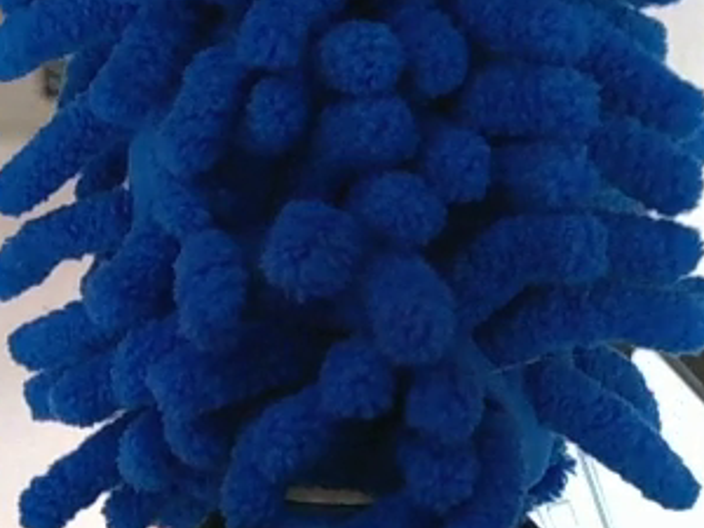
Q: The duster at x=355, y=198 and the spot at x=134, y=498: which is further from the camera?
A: The spot at x=134, y=498
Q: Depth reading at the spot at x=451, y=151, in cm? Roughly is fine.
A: Roughly 10 centimeters
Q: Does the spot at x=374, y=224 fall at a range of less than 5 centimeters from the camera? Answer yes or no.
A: No
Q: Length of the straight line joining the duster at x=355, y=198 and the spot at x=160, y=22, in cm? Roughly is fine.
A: Roughly 3 centimeters
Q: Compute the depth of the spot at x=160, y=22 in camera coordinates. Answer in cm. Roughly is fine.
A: Roughly 11 centimeters
